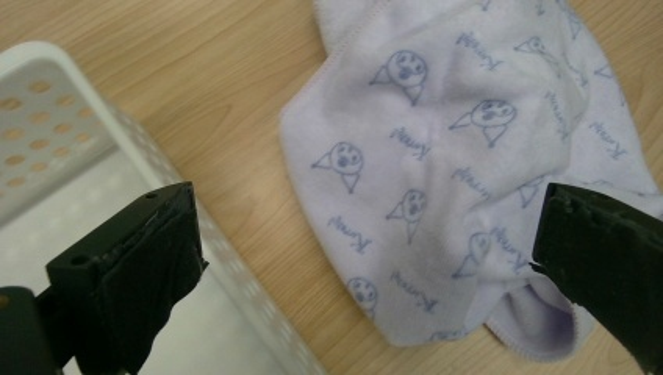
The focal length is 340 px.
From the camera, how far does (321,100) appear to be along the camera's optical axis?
20.3cm

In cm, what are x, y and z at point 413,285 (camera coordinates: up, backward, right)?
(-4.8, -16.7, 4.0)

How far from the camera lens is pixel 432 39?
17.0cm

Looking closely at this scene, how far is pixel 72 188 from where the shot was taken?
0.219 m

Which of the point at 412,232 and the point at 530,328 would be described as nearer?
the point at 412,232

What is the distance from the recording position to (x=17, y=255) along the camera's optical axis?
211mm

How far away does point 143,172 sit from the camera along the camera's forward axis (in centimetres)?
14.0

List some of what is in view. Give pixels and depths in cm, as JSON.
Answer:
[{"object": "cloth", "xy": [438, 178], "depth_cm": 16.5}, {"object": "basket wall", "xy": [55, 116], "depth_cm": 17.6}]

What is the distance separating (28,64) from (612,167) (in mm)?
309

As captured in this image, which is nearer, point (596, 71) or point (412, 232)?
point (412, 232)

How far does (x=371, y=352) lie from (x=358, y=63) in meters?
0.173

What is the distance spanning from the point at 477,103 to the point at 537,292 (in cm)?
11.2

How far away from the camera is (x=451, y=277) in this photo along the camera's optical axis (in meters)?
0.152

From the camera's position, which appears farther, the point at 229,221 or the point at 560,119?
the point at 229,221

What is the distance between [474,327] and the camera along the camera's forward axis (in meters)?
0.177

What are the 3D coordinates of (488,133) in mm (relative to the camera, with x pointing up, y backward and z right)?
(26, -159, 74)

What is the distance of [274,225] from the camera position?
22.1cm

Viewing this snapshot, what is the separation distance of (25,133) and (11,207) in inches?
2.74
